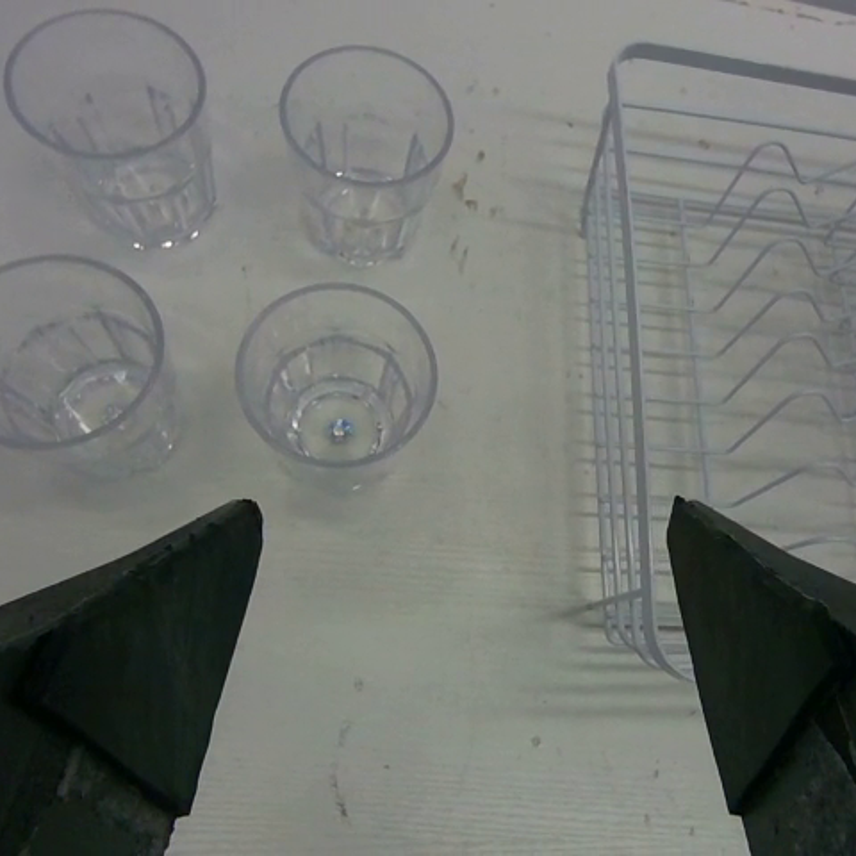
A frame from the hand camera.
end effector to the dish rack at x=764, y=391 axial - 22.6 centimetres
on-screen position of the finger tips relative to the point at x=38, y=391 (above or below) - below
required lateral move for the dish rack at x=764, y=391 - right
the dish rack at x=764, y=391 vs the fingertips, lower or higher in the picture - higher
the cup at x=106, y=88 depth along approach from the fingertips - 28.7 centimetres
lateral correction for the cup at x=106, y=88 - left by 19.0 centimetres
